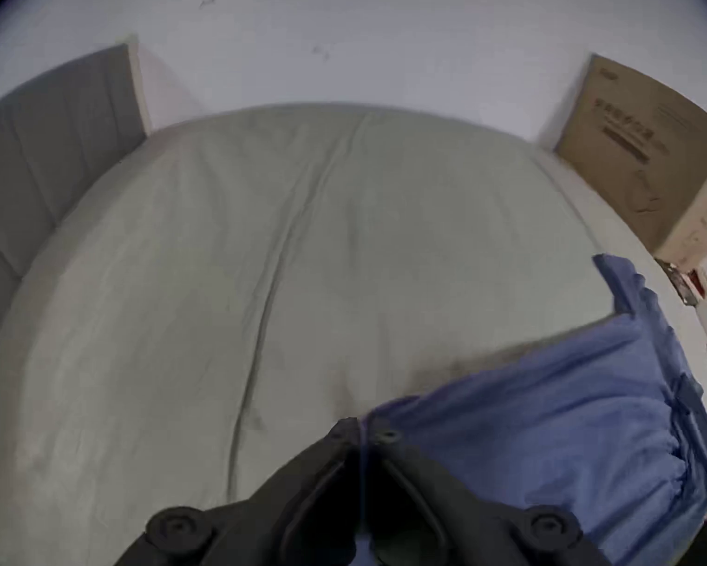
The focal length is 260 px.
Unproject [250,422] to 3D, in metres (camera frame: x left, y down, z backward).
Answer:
(0.071, 0.093, -0.153)

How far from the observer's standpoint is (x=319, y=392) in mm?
171

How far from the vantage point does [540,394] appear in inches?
6.79

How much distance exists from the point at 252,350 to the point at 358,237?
156mm

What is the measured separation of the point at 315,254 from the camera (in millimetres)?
256

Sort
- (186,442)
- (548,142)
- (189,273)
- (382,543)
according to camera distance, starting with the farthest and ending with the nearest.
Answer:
(548,142) → (189,273) → (186,442) → (382,543)

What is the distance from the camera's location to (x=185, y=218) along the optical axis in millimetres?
292

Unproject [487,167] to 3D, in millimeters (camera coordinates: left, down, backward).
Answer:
(-266, -239, -462)

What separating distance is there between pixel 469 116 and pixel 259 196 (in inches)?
31.66

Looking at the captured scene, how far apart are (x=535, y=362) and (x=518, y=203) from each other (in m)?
0.304

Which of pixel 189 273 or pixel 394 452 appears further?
pixel 189 273

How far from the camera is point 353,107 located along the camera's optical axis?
2.217 feet

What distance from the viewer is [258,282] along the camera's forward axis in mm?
229

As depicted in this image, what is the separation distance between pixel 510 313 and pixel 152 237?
16.43 inches

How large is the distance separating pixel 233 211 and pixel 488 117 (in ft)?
2.947

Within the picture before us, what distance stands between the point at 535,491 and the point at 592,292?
0.276 m

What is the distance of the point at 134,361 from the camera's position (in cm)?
17.0

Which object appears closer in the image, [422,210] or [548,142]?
[422,210]

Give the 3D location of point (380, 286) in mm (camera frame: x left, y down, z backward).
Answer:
(-24, 3, -235)

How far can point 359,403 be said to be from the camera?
0.551ft

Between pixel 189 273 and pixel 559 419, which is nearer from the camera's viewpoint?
pixel 559 419

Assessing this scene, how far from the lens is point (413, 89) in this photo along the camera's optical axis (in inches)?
26.80

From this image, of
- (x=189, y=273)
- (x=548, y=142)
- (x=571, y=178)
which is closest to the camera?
(x=189, y=273)
